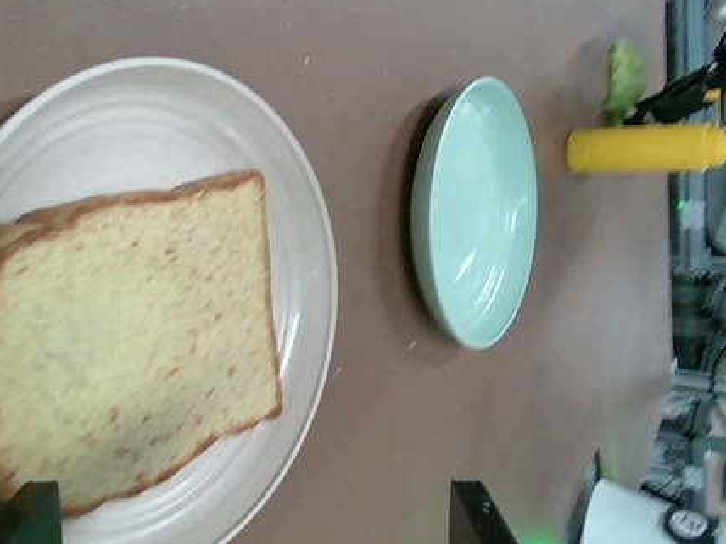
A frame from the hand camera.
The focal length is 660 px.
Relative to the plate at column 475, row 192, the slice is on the left in the image.
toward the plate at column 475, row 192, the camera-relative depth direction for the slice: farther
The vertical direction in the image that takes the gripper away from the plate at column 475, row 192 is down.
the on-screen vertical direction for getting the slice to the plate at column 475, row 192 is up
